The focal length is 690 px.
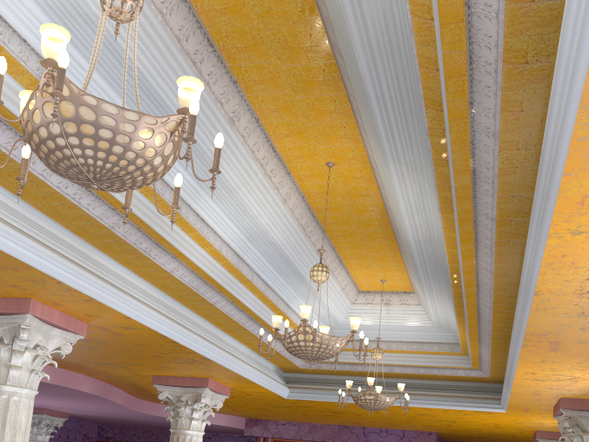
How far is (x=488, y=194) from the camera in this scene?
5111mm

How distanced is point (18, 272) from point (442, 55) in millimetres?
4063

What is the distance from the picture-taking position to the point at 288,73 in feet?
19.8

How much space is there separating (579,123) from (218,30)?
3.25m

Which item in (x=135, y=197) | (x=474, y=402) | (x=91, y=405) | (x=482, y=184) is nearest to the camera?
(x=482, y=184)

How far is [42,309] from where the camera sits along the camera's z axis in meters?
7.07

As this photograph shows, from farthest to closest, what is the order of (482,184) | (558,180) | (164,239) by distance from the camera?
(164,239), (482,184), (558,180)

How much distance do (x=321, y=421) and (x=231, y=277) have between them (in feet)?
30.0

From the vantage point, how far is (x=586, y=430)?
9560 millimetres

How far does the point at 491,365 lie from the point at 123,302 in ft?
20.5

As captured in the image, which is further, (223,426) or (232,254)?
(223,426)

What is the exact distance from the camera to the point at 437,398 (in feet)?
39.1

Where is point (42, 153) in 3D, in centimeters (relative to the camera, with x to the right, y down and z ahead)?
(-108, -28, 307)

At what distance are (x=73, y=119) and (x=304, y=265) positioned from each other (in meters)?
6.53

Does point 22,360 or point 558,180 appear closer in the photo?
point 558,180

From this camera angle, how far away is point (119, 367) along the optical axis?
1095 centimetres

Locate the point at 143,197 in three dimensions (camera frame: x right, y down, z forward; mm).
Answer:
(-1370, -200, 6426)

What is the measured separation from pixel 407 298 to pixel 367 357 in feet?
4.64

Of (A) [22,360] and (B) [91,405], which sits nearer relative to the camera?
(A) [22,360]

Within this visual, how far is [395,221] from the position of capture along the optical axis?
319 inches

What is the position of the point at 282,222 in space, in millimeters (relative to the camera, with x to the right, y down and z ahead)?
(-140, 30, 8155)

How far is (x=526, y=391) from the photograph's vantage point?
9364 millimetres

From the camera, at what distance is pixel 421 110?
16.9 ft
